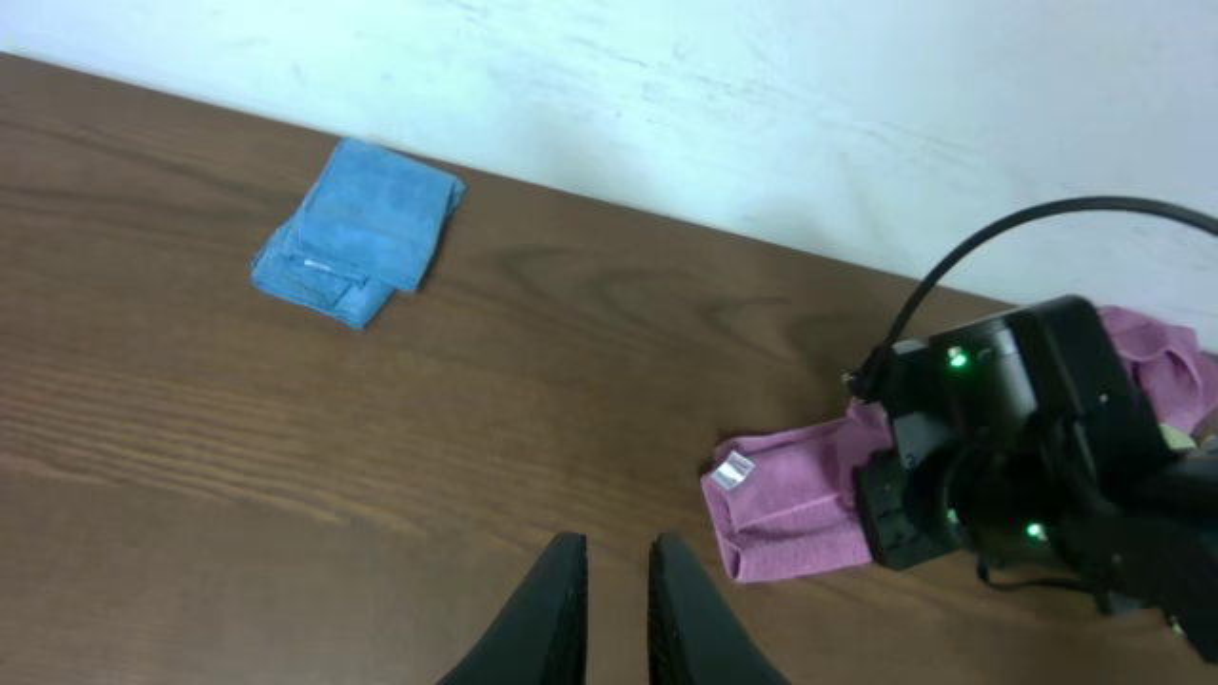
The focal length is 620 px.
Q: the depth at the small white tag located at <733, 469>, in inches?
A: 20.5
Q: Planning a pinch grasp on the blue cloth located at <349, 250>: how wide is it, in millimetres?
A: 110
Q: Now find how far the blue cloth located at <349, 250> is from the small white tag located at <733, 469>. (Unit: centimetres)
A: 36.7
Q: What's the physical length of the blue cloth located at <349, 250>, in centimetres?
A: 15.7
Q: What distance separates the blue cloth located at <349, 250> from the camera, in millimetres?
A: 507
